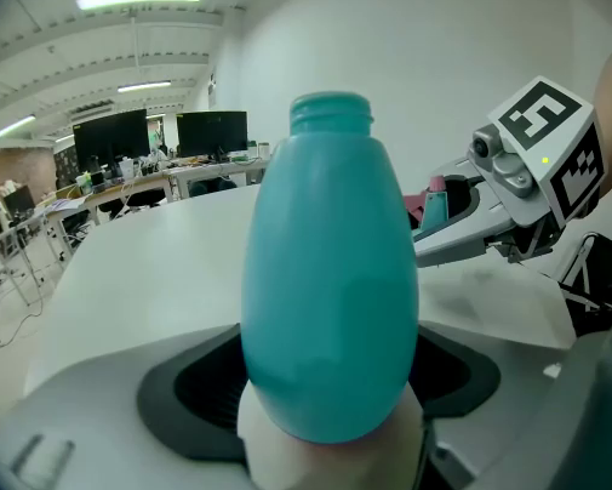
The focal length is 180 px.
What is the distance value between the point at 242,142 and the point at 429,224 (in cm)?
181.2

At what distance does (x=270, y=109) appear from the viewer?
1.607m

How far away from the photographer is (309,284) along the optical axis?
6.4 centimetres

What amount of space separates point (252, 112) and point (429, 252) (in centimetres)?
248.0

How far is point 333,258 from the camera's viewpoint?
6.2 cm

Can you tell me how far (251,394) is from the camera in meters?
0.105

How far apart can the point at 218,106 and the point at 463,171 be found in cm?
309.6

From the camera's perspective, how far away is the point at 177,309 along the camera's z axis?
16.8 centimetres

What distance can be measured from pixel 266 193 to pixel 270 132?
2062 millimetres

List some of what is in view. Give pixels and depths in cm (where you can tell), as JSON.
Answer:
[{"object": "monitors", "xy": [141, 141]}, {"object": "spray bottle", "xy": [329, 281], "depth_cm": 6.2}]

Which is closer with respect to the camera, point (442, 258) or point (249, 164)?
point (442, 258)

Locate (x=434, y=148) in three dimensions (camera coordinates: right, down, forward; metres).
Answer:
(0.652, -0.497, 0.732)

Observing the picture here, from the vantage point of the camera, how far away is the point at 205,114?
4.046 feet

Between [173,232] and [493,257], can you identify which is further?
[173,232]

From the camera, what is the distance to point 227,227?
0.337 metres

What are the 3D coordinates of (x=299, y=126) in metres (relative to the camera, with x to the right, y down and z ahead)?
(-0.003, -0.049, 0.067)

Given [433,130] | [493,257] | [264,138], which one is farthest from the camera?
[264,138]

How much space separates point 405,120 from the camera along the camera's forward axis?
78.4 centimetres
